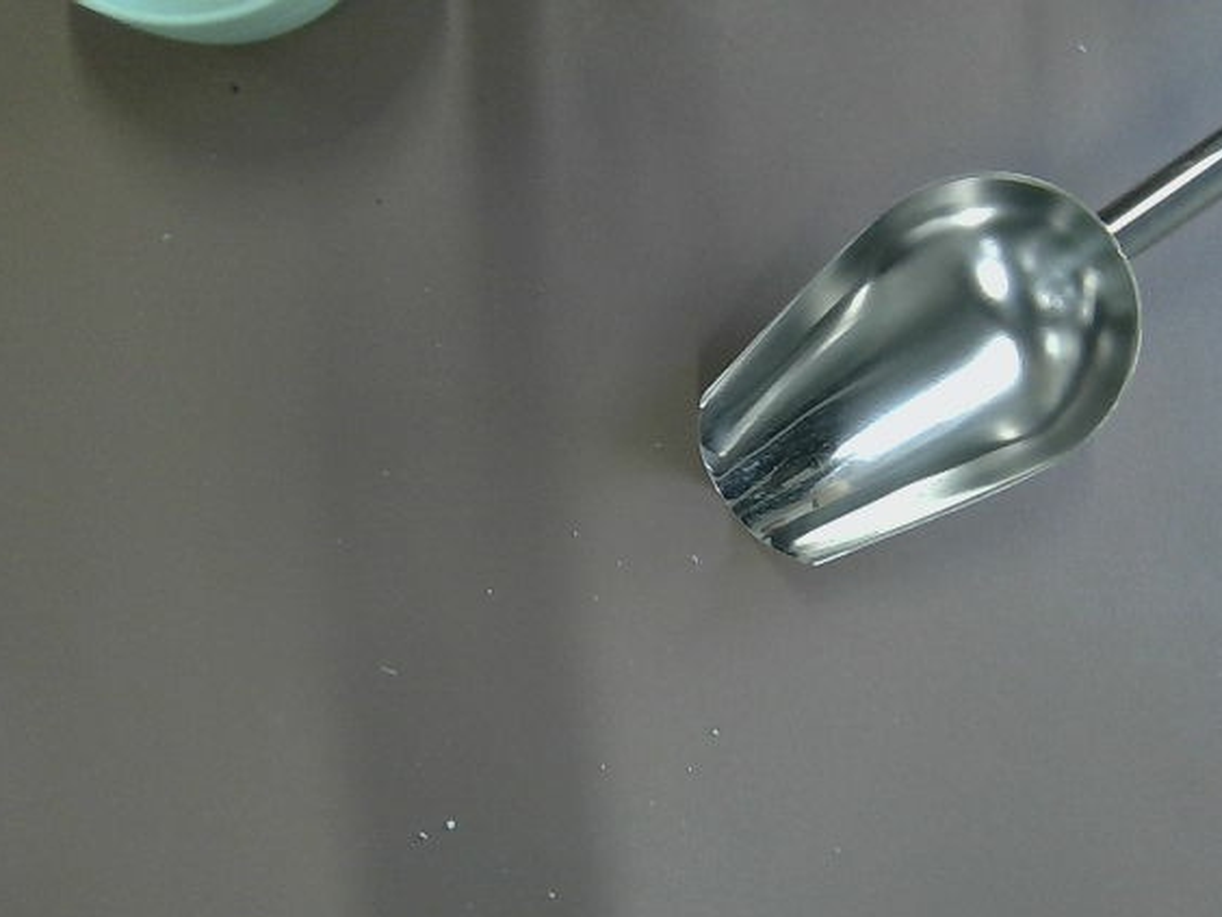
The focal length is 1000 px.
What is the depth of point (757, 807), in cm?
36.3
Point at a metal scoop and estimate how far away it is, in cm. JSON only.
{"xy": [937, 371], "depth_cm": 33.0}
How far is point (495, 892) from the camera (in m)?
0.37
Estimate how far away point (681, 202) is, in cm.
35.7
